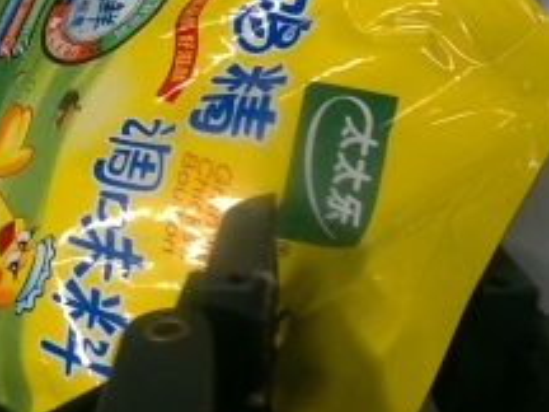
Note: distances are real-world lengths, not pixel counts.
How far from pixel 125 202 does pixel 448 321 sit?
0.223 feet

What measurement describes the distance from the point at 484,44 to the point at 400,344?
5.0 cm

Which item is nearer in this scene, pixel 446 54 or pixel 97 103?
pixel 446 54

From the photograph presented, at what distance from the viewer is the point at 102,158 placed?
13.4 centimetres

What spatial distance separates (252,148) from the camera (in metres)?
0.098

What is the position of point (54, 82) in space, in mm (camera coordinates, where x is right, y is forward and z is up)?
(-60, 153, 34)

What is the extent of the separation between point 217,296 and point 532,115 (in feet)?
0.180

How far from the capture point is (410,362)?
0.076 meters

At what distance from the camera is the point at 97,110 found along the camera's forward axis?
0.458ft

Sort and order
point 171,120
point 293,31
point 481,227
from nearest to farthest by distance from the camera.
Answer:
point 481,227, point 293,31, point 171,120

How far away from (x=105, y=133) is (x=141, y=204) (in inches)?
1.46

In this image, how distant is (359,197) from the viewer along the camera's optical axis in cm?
8.8

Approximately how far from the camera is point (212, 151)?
102 mm

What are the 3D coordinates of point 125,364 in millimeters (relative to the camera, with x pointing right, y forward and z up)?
(-17, 64, -19)

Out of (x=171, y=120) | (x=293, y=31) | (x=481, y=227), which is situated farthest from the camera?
(x=171, y=120)

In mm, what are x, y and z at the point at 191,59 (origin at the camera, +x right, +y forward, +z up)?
(-18, 119, 31)

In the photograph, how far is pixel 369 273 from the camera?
3.29 inches

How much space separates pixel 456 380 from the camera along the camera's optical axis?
0.078 meters

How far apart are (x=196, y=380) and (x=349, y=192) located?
4.0cm

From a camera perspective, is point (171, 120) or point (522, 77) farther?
point (171, 120)

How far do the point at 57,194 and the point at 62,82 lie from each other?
3.4cm

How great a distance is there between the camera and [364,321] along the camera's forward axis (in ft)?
0.264

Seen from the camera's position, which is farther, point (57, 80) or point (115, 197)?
point (57, 80)
